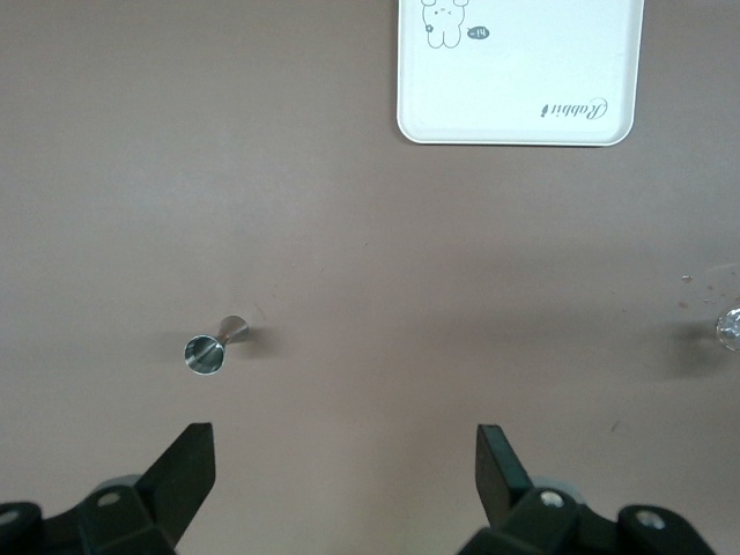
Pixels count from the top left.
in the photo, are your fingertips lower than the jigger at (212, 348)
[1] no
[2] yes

2

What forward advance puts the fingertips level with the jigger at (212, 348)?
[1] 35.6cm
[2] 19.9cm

1

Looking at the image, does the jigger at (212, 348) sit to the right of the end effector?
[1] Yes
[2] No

2

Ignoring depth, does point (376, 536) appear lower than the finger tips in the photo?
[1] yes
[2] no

1

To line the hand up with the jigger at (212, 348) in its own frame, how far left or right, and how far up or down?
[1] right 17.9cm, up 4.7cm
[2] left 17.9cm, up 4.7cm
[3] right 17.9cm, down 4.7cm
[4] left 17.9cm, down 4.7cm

4

